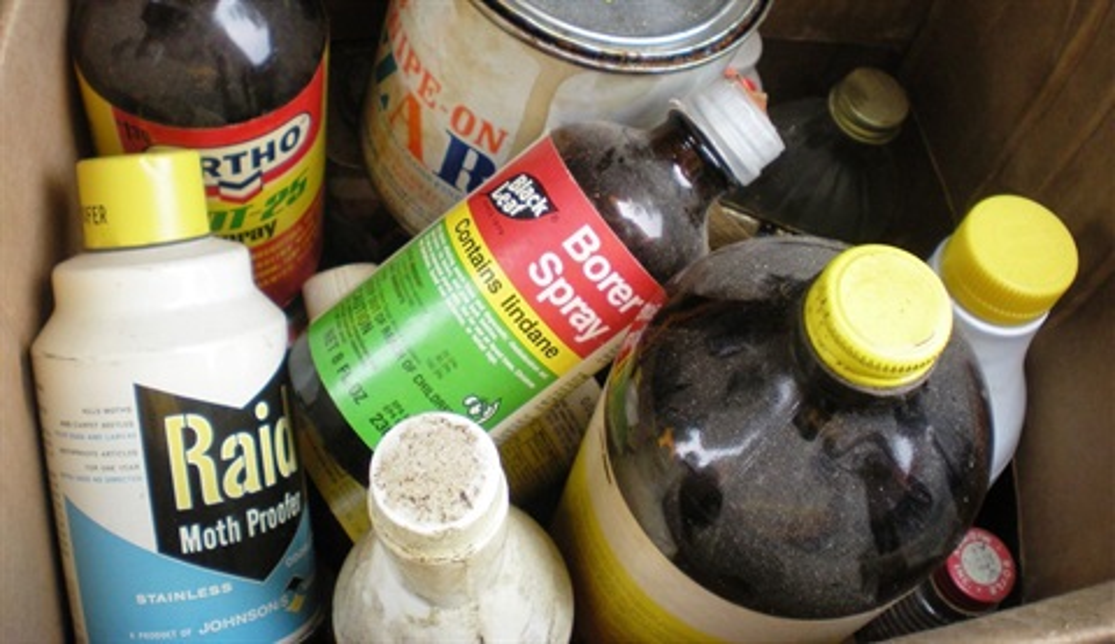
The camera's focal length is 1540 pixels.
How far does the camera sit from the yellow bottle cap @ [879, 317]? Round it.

14 inches from the camera.

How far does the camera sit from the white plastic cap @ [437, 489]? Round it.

14 inches from the camera.

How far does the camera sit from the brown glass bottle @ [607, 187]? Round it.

18 inches from the camera.

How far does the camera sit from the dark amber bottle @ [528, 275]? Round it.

18 inches from the camera.

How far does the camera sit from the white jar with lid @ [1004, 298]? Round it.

17 inches from the camera.

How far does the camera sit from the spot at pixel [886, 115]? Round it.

22 inches from the camera.

